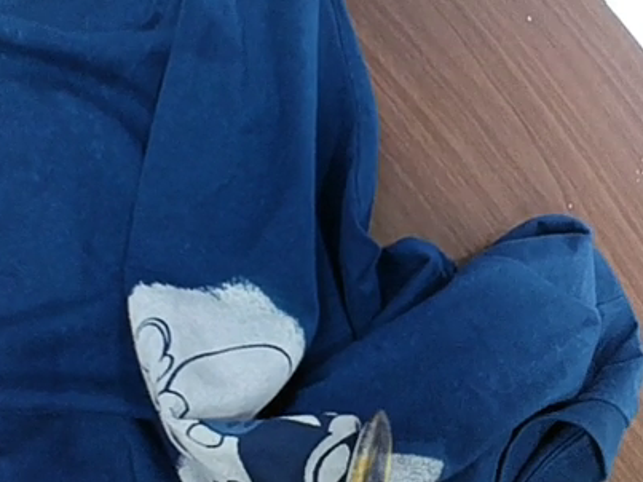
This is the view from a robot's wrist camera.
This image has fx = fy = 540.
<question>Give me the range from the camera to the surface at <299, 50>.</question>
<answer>23.2 cm</answer>
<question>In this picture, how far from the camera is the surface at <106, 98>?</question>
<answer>22.5 cm</answer>
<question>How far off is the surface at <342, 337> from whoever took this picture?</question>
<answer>20.9 cm</answer>
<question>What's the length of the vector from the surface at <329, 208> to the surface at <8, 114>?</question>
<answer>14.9 cm</answer>
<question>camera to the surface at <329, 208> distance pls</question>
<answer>23.0 cm</answer>
